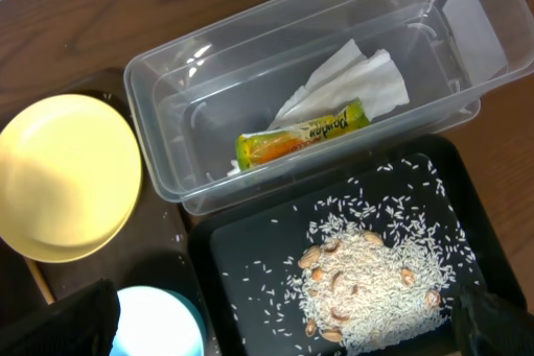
Relative to the gripper, is the paper scrap on the left?
No.
In the gripper's own frame, where vertically is the light blue bowl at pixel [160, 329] compared with the gripper's line of pointing? Answer in meters. No need to be exact. Answer in a sentence.
The vertical component of the light blue bowl's offset from the gripper axis, in the wrist image, is 0.21 m down.
Fingertips to the black tray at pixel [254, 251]: how far? Answer in meters. No need to be exact. Answer in a sentence.
The gap from the gripper tips to the black tray is around 0.26 m.
how far is the wrapper in front of gripper along the direction its pointing
Answer in meters. No need to be exact. Answer in a sentence.
In the pointing direction, the distance still to close between the jaws and the wrapper is 0.25 m.
Along the tool's pointing axis, how far past the tip is the yellow plate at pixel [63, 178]? Answer in meters. No need to be exact. Answer in a sentence.
The approach depth from the fingertips to the yellow plate is about 0.28 m.
What's the depth to the light blue bowl? Answer in meters. No need to be exact. Answer in a sentence.
The light blue bowl sits 0.35 m from the camera.
Figure out if the end effector must move up or down in its own image frame to point at the paper scrap. Answer in a sentence.
To face the paper scrap head-on, the arm should shift in its camera frame up.
